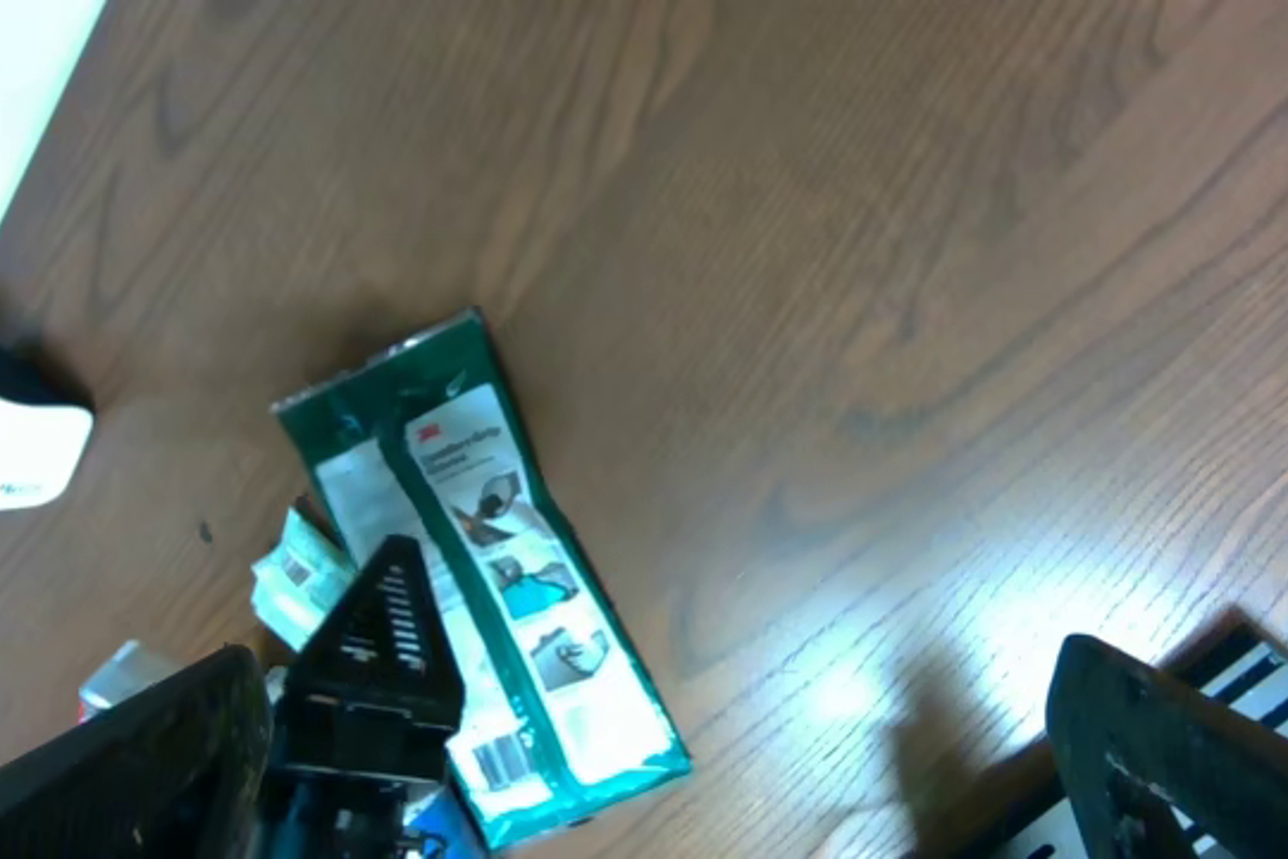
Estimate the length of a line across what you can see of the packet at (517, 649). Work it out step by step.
True size: about 30.7 cm
Opposite edges: (375, 358), (596, 810)
Size in the image = sqrt((596 - 375)^2 + (810 - 358)^2) = 503 px
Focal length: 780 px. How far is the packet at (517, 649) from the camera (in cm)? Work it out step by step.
Distance from the camera = focal length * true size / size in the image = 780 * 30.7 / 503 = 47.6 cm
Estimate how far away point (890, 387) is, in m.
0.396
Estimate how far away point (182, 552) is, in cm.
54.3
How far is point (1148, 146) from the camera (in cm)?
35.0
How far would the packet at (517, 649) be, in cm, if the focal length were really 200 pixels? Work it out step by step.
Distance from the camera = focal length * true size / size in the image = 200 * 30.7 / 503 = 12.2 cm
